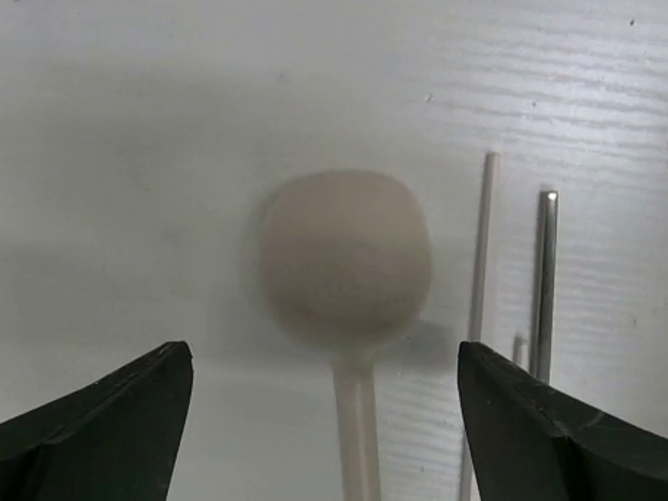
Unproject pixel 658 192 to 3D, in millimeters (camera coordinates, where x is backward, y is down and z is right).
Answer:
(-146, -15, 83)

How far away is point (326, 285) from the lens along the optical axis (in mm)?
156

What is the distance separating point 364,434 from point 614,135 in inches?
4.15

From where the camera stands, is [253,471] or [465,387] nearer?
[465,387]

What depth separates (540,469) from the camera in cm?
8.6

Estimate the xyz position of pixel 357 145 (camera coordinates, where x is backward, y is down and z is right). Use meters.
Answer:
(-0.150, -0.027, 0.006)

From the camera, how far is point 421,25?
143 millimetres

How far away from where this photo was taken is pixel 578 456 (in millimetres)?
74

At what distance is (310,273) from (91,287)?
0.063m

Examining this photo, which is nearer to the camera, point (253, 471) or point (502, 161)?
point (502, 161)

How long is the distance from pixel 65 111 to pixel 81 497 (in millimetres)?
106

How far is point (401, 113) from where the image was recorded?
0.484 ft

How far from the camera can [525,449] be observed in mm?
93

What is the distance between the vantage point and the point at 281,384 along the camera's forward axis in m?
0.164

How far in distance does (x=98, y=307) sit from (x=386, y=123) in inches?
3.77

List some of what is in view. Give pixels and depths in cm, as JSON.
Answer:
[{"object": "beige spoon", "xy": [347, 259], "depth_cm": 15.5}, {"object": "pale chopstick", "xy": [486, 270], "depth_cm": 15.3}]

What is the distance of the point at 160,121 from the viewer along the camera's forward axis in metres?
0.153
